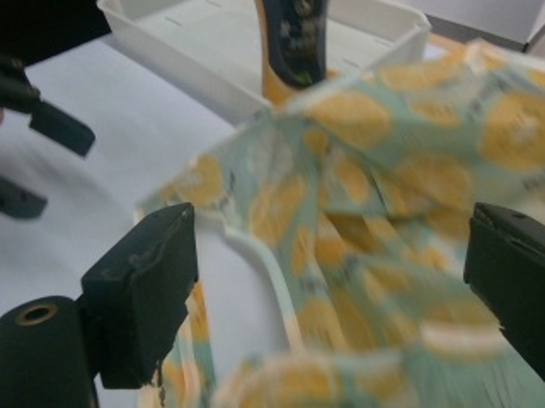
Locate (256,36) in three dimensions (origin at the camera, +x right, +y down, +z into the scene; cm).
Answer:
(-1.8, -19.4, 43.0)

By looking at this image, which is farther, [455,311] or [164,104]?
[164,104]

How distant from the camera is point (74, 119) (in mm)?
269

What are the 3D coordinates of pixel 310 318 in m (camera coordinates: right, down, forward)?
(0.019, 0.055, 0.177)

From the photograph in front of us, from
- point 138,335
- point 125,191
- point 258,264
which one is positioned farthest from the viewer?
point 125,191

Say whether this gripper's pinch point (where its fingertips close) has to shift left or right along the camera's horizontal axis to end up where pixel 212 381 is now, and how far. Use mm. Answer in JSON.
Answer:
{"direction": "left", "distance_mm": 48}

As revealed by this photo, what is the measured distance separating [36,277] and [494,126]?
11.68 inches

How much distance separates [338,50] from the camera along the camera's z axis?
1.293 ft

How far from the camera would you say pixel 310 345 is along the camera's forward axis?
175mm

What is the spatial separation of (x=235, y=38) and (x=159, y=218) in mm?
393

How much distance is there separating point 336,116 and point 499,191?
0.105m

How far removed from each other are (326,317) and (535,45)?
191.5 cm

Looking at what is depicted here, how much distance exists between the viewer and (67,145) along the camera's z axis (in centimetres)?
27.3

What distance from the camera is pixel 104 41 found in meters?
0.449

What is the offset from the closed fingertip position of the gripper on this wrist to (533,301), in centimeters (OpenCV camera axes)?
(3.5, 1.3, -4.2)

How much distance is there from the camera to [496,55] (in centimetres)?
21.3

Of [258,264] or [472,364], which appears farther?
[258,264]

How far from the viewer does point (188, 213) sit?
9.5 cm

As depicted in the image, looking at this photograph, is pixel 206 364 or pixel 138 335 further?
pixel 206 364

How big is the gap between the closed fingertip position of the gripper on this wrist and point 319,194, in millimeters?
123

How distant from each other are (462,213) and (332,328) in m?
0.110

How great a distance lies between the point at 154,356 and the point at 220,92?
291 mm

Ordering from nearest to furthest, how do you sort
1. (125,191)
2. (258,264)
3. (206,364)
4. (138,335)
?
(138,335)
(206,364)
(258,264)
(125,191)

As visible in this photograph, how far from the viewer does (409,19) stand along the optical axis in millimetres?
367

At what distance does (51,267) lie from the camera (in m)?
0.253

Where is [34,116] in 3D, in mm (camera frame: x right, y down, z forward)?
(-158, -59, 258)

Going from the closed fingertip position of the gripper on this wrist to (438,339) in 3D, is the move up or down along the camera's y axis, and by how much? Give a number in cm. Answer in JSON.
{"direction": "down", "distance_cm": 4.5}
